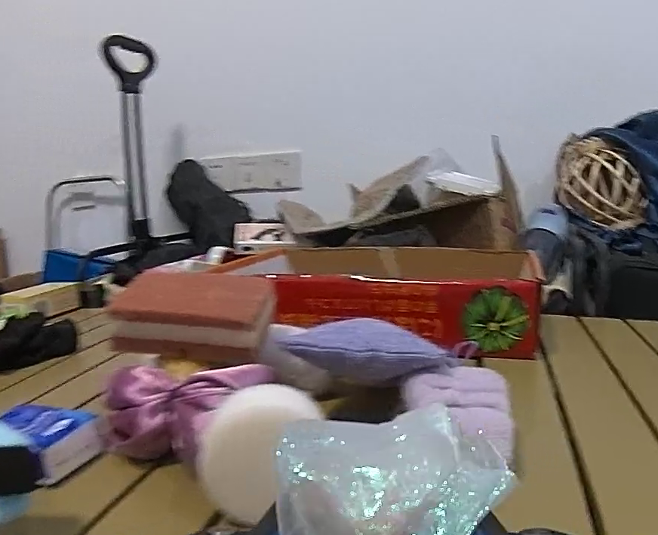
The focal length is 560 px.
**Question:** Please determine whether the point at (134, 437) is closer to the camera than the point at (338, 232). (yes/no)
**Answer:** Yes

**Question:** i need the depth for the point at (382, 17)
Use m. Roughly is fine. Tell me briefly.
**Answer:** Its depth is about 1.20 m.

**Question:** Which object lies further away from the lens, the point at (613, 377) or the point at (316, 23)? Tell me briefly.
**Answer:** The point at (316, 23) is farther.

